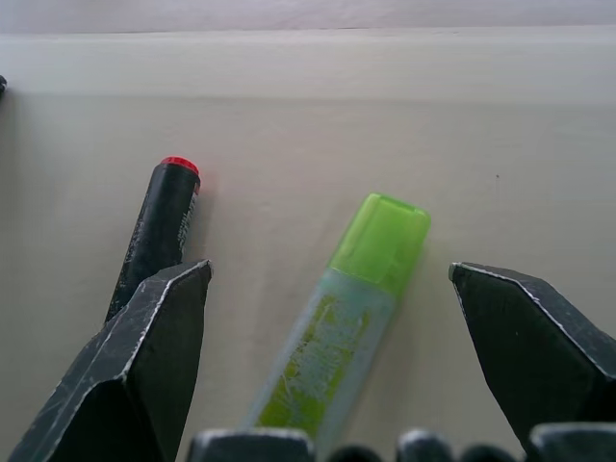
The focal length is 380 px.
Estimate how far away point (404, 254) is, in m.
0.123
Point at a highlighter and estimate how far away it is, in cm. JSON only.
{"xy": [337, 336], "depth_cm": 11.3}
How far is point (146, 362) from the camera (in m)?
0.061
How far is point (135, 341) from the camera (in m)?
0.061
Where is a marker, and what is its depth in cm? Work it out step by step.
Location: (159, 231)
Edge pixels: (131, 235), (182, 251)
Span in the image = √((182 − 131)² + (251 − 235)²) = 53 px
Actual span ≈ 1.9 cm
Depth = focal length × actual span / span in the image = 380 × 1.9 / 53 = 13.6 cm
